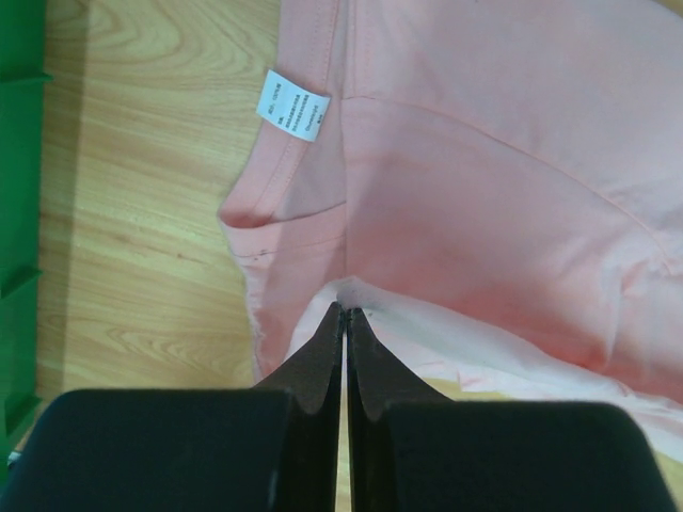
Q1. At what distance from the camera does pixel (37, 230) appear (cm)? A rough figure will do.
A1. 26 centimetres

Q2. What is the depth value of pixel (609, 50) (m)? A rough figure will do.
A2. 0.21 metres

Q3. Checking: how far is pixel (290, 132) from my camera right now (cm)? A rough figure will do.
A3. 22 centimetres

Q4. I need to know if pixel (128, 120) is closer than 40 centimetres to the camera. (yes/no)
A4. yes

